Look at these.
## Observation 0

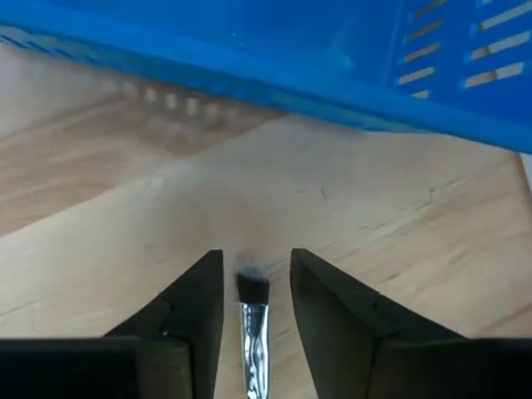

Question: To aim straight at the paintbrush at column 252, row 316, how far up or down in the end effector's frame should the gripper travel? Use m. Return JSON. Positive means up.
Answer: {"up_m": -0.020}

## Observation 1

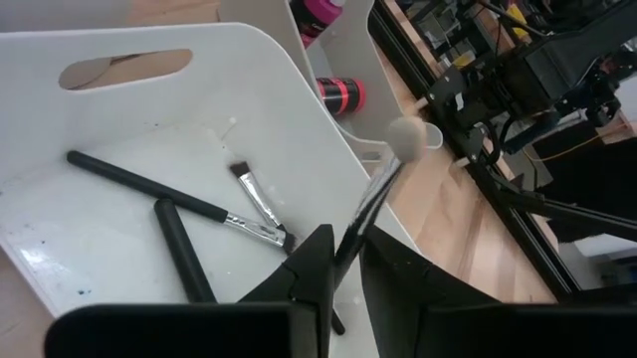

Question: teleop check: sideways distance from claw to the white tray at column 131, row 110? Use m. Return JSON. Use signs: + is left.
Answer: {"left_m": 0.106}

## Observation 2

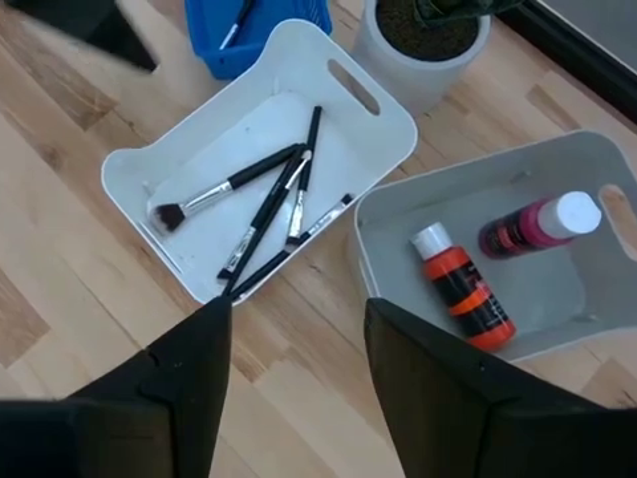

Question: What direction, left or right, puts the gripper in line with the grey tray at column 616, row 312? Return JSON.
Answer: {"value": "right"}

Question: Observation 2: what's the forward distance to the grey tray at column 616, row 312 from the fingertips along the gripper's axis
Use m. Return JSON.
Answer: {"value_m": 0.182}

